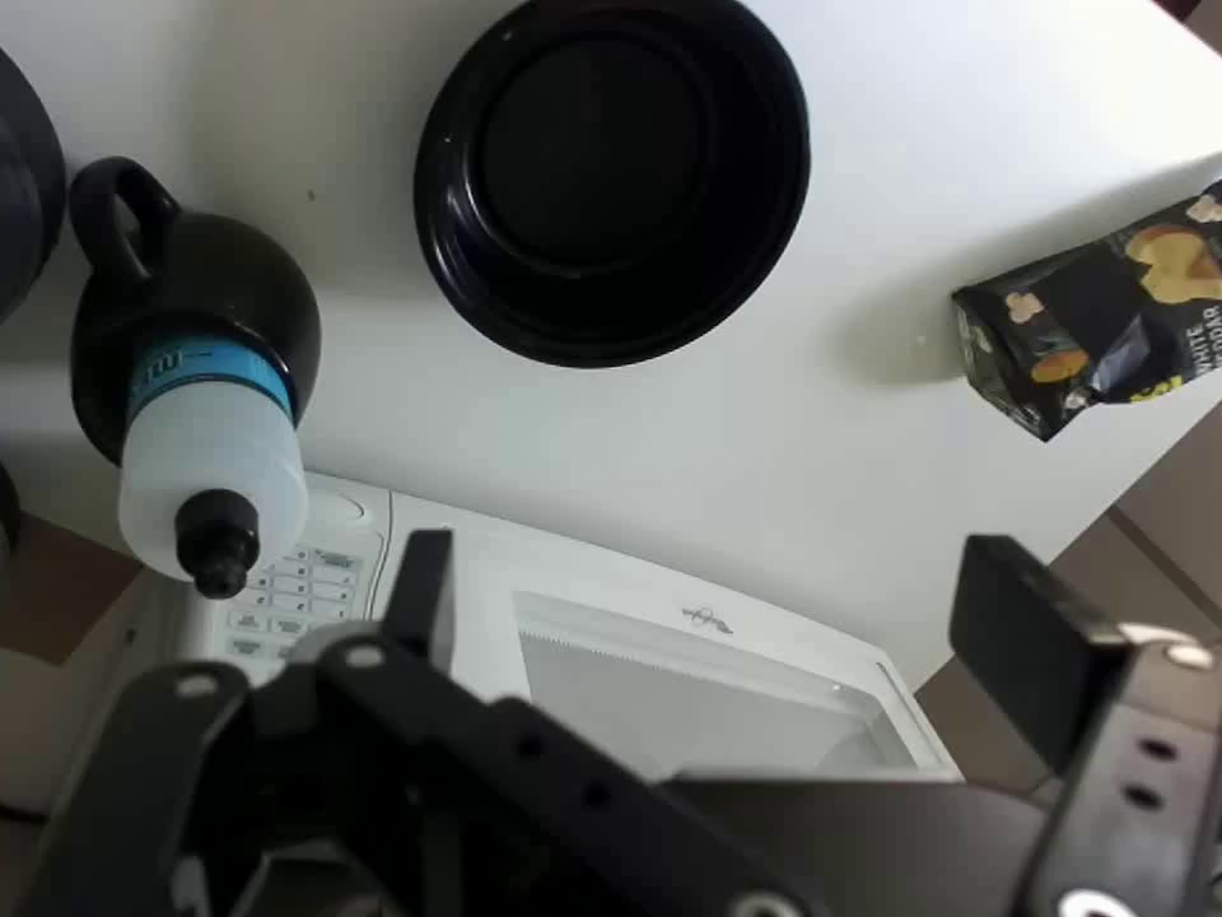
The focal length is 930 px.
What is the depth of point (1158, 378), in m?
0.517
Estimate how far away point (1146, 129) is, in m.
0.497
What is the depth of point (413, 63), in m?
0.421
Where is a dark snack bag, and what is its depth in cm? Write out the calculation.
Pixel: (1132, 305)
Endpoints: (1104, 237), (1154, 398)
Span in pixels = sqrt((1154 - 1104)^2 + (398 - 237)^2) = 169 px
Physical span ≈ 9.4 cm
Distance from the camera = focal length * physical span / span in pixels = 930 * 9.4 / 169 = 51.7 cm
